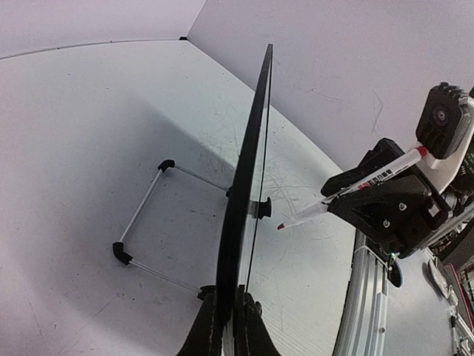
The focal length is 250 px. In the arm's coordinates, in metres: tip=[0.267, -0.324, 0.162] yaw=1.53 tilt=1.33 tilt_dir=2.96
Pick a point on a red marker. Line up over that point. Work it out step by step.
Red marker: at (348, 190)
Where the gripper would land: (145, 344)
Error right in the picture ≈ 0.076 m
Error up in the picture ≈ 0.075 m
Picture right, in the arm's axes = (cos(yaw), sin(yaw)) = (cos(1.53), sin(1.53)) = (0.041, 0.999)
Picture up, in the arm's axes = (-sin(yaw), cos(yaw)) = (-0.999, 0.041)
Move = error right × picture right + error up × picture up = 0.076 × (0.041, 0.999) + 0.075 × (-0.999, 0.041) = (-0.072, 0.079) m
New position = tip + move = (0.267, -0.324) + (-0.072, 0.079) = (0.195, -0.245) m
Length of the move = √((-0.072)² + 0.079²) = 0.107 m
Already lined up (within 0.02 m)? 0.107 ≥ 0.02, so no
